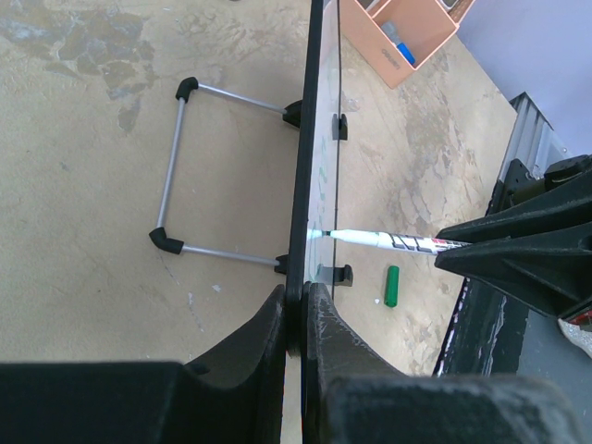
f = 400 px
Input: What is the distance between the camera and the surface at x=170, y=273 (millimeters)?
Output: About 299 mm.
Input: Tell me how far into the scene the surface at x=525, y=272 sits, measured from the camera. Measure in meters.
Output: About 0.21 m.
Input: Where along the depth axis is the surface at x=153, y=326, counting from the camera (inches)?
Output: About 11 in.
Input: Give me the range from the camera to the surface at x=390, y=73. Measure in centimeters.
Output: About 50 cm.
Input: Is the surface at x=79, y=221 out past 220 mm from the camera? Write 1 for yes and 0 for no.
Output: 1
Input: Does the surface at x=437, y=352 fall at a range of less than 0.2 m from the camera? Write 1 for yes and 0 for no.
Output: 0
